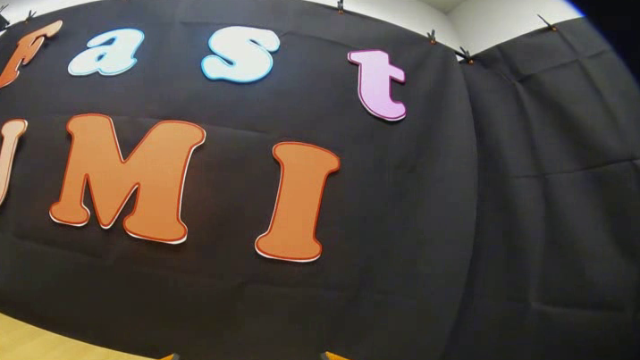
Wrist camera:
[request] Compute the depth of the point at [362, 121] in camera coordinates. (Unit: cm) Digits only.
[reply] 76.8
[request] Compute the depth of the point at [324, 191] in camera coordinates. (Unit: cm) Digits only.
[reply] 69.2
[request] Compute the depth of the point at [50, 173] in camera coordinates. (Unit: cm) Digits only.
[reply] 47.3
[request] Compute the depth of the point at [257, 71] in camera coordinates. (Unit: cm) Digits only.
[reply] 70.8
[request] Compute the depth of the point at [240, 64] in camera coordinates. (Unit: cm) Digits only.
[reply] 69.8
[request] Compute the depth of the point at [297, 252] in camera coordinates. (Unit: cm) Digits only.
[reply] 64.1
